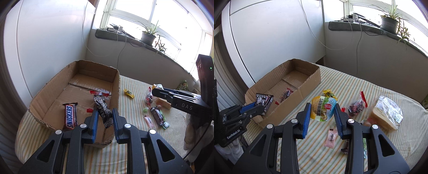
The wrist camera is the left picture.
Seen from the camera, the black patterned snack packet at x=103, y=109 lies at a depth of 11.3 centimeters.
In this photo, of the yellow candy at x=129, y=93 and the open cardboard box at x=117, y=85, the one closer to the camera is the open cardboard box.
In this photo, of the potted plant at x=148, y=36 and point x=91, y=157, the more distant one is the potted plant at x=148, y=36.
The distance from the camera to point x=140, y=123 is 21.6 centimeters.
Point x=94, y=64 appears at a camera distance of 30.3 centimeters.
